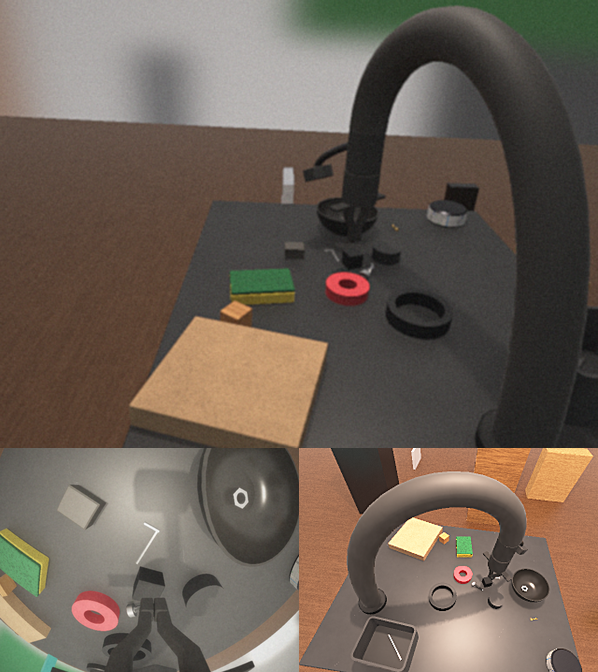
1. Given the bolt @ <132, 610> and the hex key @ <149, 542>, return the one farther from the camera. Answer in a sentence.
That's the bolt.
2. Given the point at <71, 509> and the block @ <148, 584>, return the one farther from the camera. Answer in a sentence.
That's the block @ <148, 584>.
3. Given the bowl @ <267, 499> and the point at <244, 572>, return the one farther from the camera. Answer in a sentence.
That's the point at <244, 572>.
4. Given the cap @ <203, 595> and the nut @ <242, 497>, return the one farther from the camera. Answer in a sentence.
That's the cap.
5. Given the point at <49, 556> and the point at <203, 624>, return the one farther from the camera. Answer in a sentence.
That's the point at <203, 624>.
6. Given the point at <193, 536> and the point at <280, 563>, return the one farther from the camera. Answer in a sentence.
That's the point at <280, 563>.
